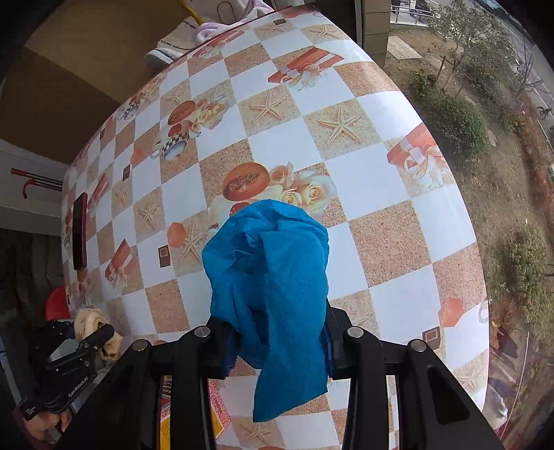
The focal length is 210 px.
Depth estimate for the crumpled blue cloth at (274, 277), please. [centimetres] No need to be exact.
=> Roughly 8 centimetres.
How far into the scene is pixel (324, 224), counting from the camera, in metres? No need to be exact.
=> Roughly 0.19 metres.
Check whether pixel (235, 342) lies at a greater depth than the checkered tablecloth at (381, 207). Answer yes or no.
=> No.
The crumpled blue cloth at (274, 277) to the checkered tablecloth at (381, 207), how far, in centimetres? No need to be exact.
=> Roughly 15 centimetres.
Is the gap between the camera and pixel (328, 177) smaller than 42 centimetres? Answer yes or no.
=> Yes.
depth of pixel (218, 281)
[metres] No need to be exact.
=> Roughly 0.09 metres.
